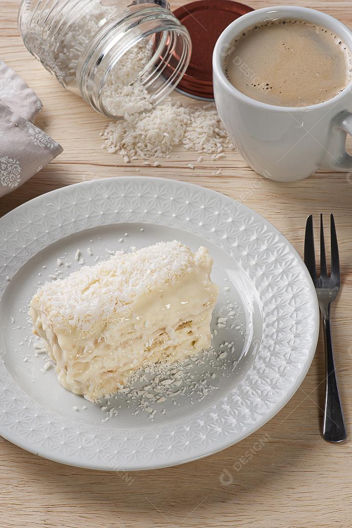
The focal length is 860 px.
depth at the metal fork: 48.0 centimeters.
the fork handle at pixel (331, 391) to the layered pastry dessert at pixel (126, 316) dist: 11.4 centimeters.
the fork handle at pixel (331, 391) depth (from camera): 44.8 centimeters.
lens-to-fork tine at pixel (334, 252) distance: 49.5 centimeters.
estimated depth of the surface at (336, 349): 47.0 centimeters.
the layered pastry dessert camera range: 43.4 centimeters.
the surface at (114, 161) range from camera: 55.4 centimeters.
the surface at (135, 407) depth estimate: 44.3 centimeters.
